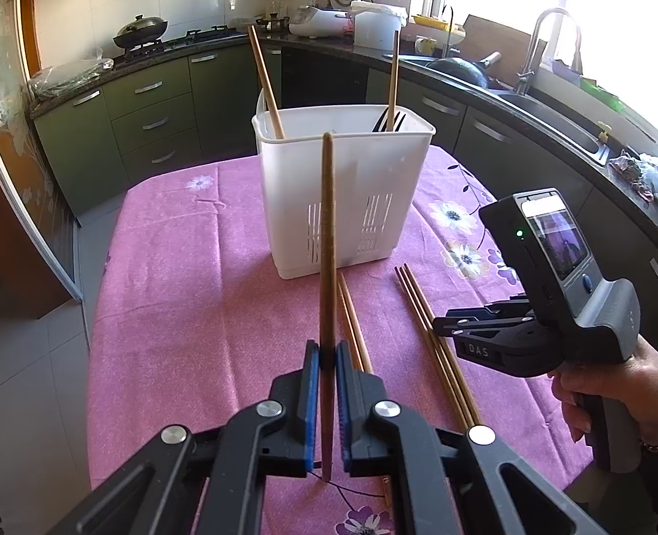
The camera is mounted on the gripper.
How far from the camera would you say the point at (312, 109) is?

Close to 0.238 m.

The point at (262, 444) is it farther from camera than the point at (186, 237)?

no

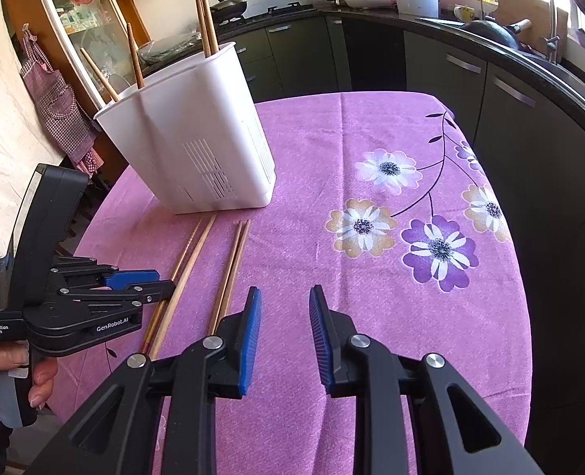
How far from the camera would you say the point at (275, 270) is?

Close to 0.212 m.

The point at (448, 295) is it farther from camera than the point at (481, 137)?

no

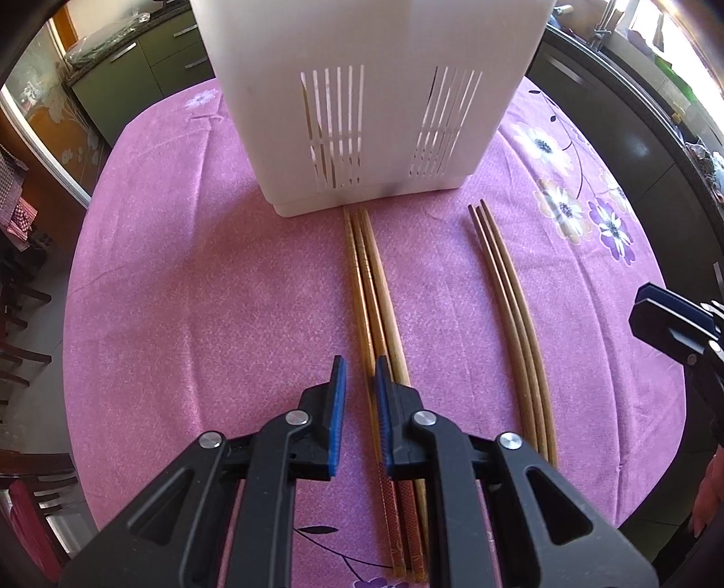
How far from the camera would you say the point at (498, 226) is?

Close to 0.168 m.

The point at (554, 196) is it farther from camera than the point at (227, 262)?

yes

